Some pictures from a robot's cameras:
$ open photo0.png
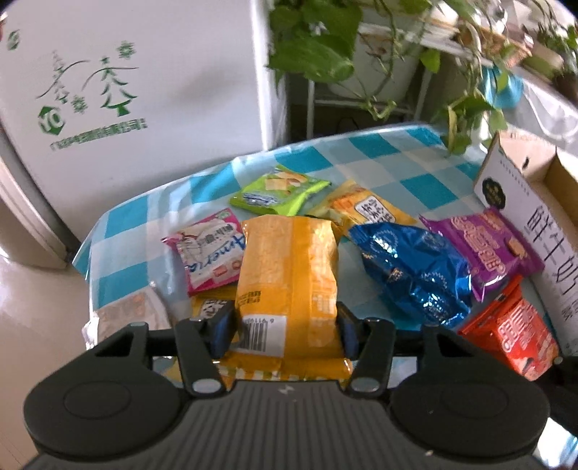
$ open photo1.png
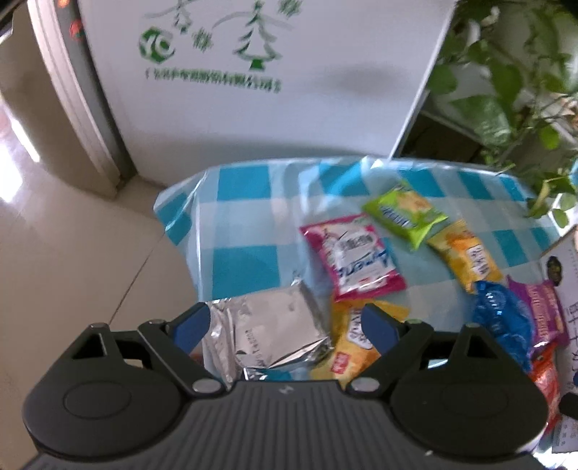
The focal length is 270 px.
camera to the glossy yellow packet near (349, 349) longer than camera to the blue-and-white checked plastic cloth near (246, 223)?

Nope

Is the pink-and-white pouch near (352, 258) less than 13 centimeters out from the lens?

Nope

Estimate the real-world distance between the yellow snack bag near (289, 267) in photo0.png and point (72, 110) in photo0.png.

It's about 38.7 centimeters.

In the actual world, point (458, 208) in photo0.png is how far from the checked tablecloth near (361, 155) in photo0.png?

Roughly 14.0 centimeters.

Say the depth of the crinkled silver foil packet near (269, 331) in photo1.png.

The crinkled silver foil packet near (269, 331) in photo1.png sits about 16.9 centimeters away.

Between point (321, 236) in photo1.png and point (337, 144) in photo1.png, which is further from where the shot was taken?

Point (337, 144) in photo1.png, it's more distant.

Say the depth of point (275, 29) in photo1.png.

Maybe 21.6 centimeters.

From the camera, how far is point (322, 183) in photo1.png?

Approximately 28.3 centimeters.

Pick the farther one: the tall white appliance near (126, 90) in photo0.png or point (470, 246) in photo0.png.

That's the tall white appliance near (126, 90) in photo0.png.

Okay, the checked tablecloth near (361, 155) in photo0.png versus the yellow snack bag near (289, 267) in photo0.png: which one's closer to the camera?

I'd say the yellow snack bag.

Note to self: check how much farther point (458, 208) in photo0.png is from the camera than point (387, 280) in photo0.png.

By about 9.1 centimeters.

